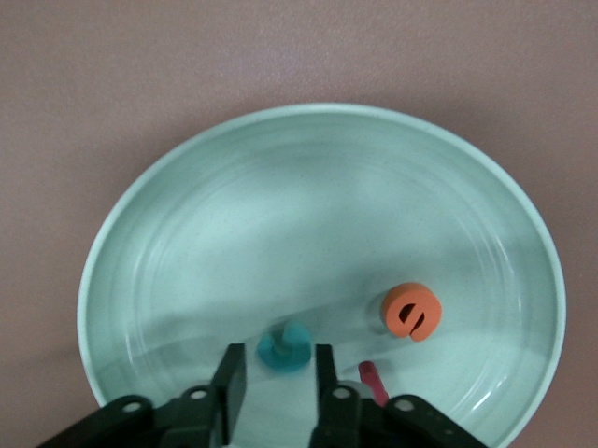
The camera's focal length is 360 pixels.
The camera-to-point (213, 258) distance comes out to 15 cm.
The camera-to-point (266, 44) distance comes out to 14 cm.
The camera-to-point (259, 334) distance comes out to 17 cm.
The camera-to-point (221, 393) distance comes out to 12 cm.
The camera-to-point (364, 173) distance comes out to 14 cm.
